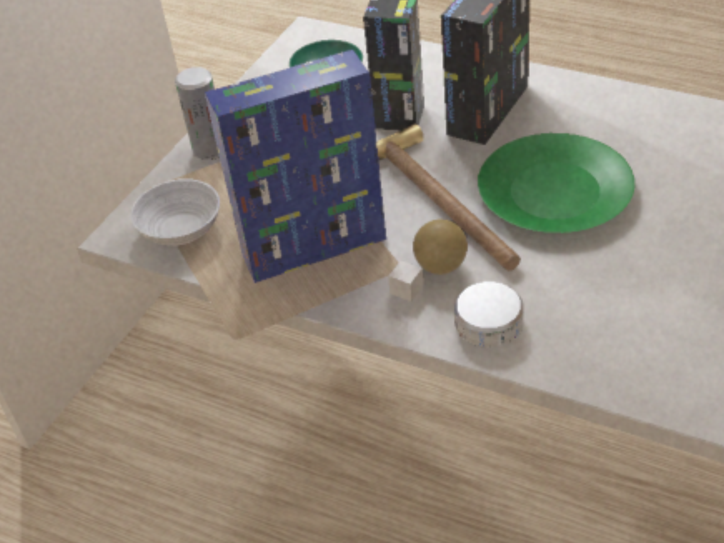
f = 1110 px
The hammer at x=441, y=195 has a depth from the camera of 1.5 m.
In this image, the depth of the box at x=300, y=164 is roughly 1.4 m.
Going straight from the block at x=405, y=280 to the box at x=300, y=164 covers 0.2 m.
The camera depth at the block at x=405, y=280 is 1.4 m.
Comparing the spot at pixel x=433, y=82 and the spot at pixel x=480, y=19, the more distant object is the spot at pixel x=433, y=82.
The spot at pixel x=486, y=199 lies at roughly 1.5 m from the camera.
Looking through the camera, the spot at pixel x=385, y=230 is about 1.5 m away.
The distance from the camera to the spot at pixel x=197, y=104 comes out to 1.6 m.
